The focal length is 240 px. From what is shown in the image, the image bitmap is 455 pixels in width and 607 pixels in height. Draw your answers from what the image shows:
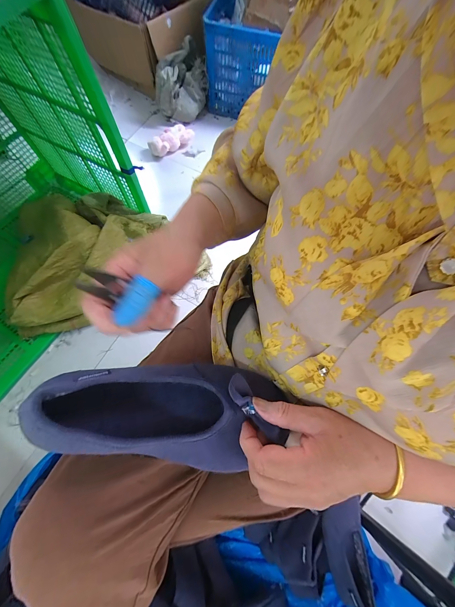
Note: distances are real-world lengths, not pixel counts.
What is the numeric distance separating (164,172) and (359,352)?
129.9 centimetres

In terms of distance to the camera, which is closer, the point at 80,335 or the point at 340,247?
the point at 340,247

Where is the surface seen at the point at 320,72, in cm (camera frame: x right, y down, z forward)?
(7.0, -17.4, 17.9)

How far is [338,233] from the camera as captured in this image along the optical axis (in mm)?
178

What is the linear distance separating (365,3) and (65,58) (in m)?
0.70

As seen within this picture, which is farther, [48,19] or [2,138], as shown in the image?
[2,138]

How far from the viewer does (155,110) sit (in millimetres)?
1303

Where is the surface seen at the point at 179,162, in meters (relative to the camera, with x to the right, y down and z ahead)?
(-0.249, -0.722, 1.217)

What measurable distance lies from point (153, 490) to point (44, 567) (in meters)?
0.09

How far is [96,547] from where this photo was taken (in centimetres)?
20.2

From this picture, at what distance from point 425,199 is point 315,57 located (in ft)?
0.44

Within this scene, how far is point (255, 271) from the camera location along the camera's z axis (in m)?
0.28

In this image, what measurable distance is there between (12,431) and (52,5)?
42.27 inches

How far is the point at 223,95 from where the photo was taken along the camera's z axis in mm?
1275

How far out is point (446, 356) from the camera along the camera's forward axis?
14.5 centimetres

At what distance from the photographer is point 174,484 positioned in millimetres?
249

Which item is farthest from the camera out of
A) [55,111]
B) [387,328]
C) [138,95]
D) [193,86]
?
[138,95]

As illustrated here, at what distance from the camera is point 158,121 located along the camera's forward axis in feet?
4.29

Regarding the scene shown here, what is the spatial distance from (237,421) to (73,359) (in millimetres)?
860

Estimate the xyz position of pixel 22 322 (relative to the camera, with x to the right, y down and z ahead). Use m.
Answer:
(-0.668, 0.060, 0.772)

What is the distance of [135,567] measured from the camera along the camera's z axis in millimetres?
233

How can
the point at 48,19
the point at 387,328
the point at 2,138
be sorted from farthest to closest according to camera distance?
1. the point at 2,138
2. the point at 48,19
3. the point at 387,328

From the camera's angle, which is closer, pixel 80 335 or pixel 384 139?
pixel 384 139
